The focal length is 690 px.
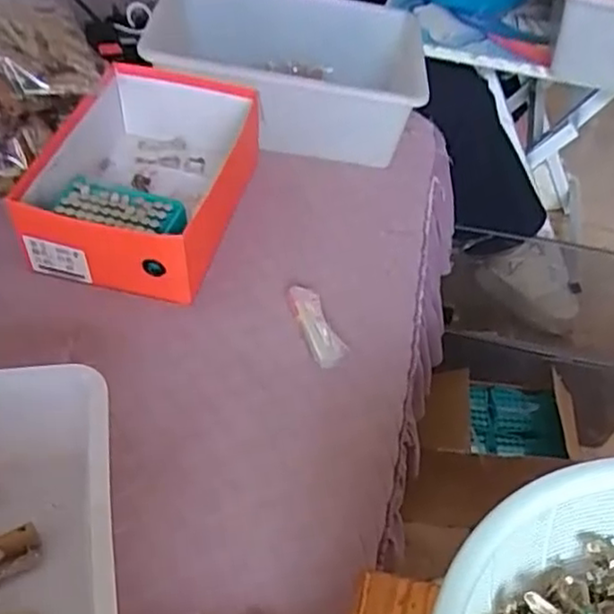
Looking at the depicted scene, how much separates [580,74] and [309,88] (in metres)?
0.482

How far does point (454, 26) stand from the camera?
1.267 m

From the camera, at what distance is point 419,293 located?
34.19 inches

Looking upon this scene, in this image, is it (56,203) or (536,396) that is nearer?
(56,203)

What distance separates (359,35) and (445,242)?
0.342m

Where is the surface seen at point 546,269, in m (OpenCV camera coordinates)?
(0.481, -0.067, 1.405)

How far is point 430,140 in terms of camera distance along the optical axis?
1.137 metres

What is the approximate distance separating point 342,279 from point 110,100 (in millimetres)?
371

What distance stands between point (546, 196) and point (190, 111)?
1152mm

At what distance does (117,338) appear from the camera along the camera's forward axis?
28.25 inches

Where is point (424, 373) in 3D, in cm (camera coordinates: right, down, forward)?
(14.9, 8.8, 87.2)

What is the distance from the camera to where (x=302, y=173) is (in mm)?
986

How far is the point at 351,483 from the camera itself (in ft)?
2.194

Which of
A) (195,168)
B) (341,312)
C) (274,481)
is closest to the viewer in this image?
(274,481)

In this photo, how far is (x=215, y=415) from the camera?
26.20 inches

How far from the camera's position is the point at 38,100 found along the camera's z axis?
0.842 m

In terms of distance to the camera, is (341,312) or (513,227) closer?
(341,312)

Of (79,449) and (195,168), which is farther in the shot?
(195,168)

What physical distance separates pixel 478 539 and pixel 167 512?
30.5 centimetres

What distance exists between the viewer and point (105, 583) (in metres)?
0.441

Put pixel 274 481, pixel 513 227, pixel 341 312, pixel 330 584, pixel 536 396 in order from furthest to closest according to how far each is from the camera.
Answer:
1. pixel 513 227
2. pixel 536 396
3. pixel 341 312
4. pixel 274 481
5. pixel 330 584

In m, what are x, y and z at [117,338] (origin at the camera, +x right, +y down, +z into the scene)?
(-0.195, 0.036, 0.718)

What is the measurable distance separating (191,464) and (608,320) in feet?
3.128
